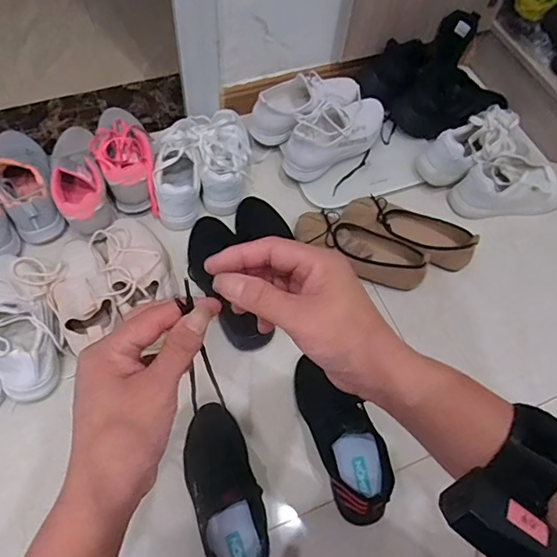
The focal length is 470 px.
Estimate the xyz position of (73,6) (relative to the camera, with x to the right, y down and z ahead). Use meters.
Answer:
(-0.517, -0.687, 1.199)

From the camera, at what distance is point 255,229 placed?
848 millimetres

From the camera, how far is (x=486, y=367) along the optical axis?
2.574ft

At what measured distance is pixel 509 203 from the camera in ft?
2.861

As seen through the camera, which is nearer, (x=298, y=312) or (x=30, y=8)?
(x=298, y=312)

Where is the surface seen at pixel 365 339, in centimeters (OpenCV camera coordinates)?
(5.1, 3.6, 27.7)

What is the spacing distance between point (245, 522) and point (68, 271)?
1.544 feet

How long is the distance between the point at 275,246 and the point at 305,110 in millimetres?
677

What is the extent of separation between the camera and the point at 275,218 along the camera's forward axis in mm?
864

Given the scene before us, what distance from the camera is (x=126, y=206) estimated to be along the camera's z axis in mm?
863

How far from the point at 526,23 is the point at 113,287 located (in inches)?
37.90

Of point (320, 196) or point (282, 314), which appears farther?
point (320, 196)

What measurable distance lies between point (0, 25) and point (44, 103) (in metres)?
0.357

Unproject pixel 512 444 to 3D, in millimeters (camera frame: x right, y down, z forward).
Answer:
(133, 95, 271)

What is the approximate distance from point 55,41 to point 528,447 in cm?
128.0

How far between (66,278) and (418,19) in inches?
32.76

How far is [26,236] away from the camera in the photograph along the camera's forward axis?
81.1cm

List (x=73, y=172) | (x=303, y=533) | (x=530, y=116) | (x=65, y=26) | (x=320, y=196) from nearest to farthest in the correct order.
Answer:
(x=303, y=533), (x=73, y=172), (x=320, y=196), (x=530, y=116), (x=65, y=26)

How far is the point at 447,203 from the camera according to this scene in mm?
928

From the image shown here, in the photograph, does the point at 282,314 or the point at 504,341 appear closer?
the point at 282,314

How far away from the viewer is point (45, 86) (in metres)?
1.044

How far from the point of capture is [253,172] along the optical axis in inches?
37.23

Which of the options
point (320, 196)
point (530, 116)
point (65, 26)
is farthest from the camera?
point (65, 26)
